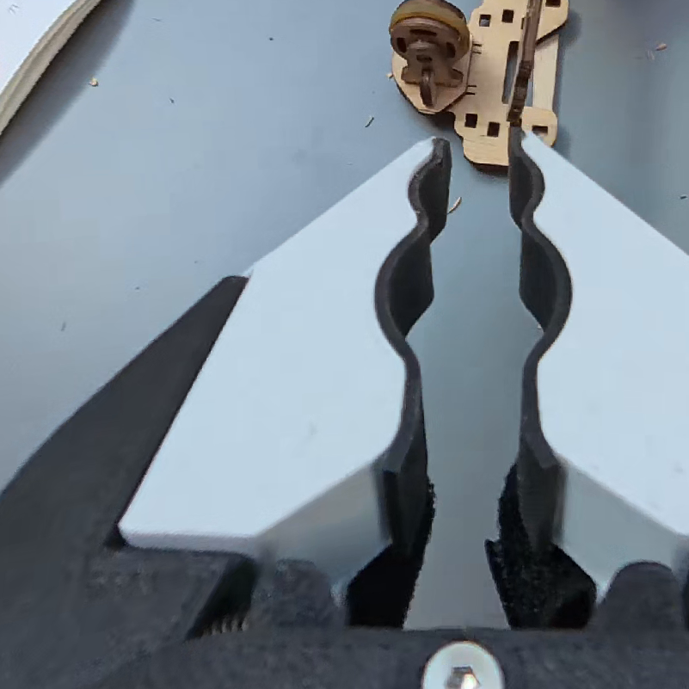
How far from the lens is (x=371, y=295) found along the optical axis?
9.3cm

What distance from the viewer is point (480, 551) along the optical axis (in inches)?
6.69

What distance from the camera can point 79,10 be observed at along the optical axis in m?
0.209

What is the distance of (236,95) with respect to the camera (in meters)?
0.202

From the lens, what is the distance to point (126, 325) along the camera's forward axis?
0.199 m

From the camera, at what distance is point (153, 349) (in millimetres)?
93

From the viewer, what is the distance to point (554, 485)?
2.82 inches

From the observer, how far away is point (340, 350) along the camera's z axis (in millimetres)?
87

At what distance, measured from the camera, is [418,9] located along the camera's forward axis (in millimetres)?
158
